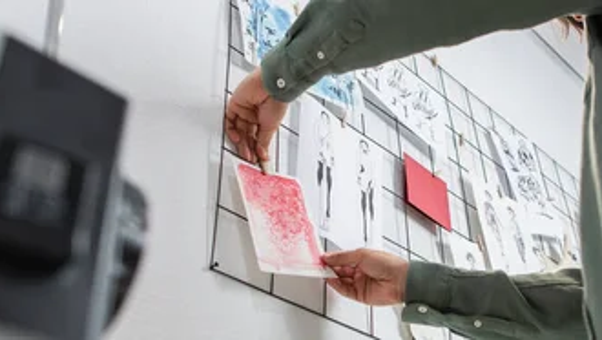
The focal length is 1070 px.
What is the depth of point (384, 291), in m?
1.770
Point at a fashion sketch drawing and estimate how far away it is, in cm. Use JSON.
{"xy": [325, 169], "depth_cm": 188.3}
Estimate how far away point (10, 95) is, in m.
0.878
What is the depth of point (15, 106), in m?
0.875
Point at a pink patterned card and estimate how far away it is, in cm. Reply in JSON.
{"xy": [280, 223], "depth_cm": 168.9}
